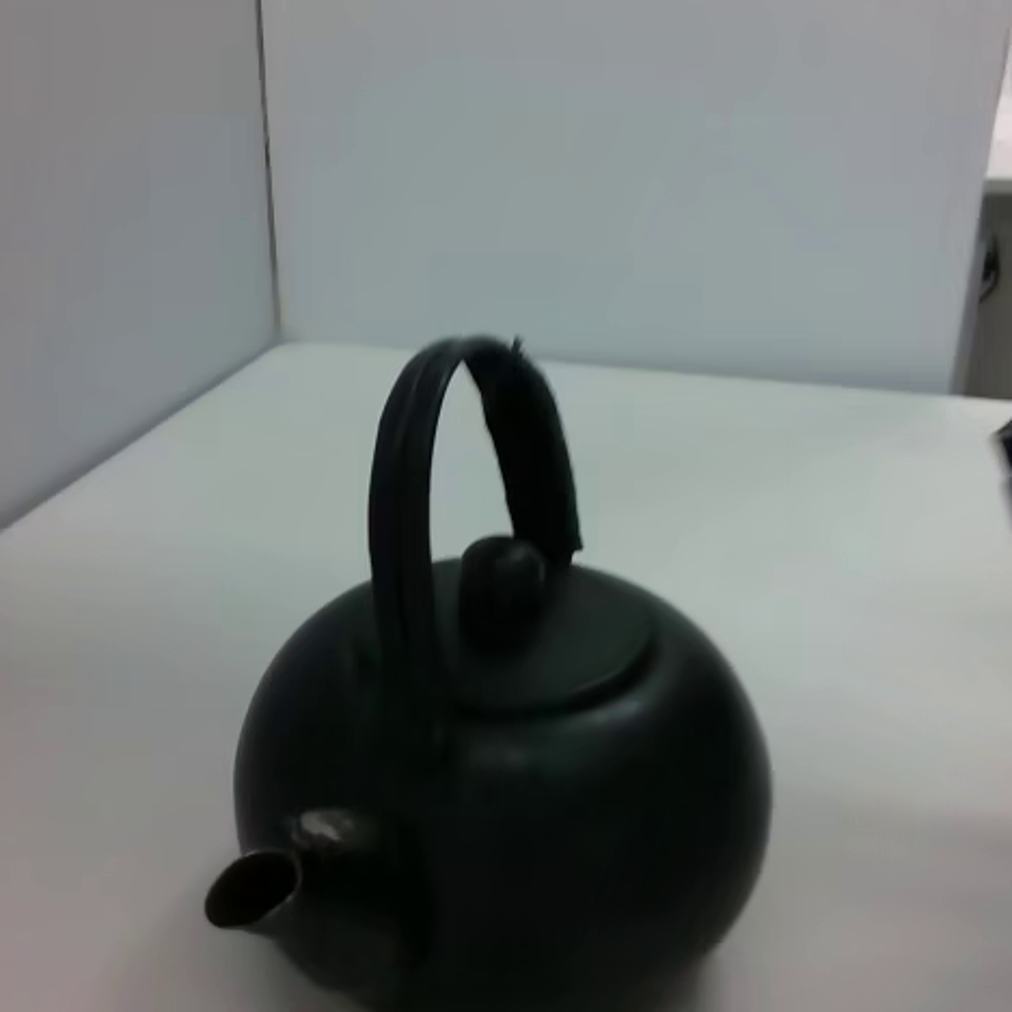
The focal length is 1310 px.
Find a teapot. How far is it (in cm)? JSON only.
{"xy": [536, 797], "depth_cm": 28.4}
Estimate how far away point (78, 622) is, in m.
0.513
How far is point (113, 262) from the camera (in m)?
0.650
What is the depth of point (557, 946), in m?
0.285
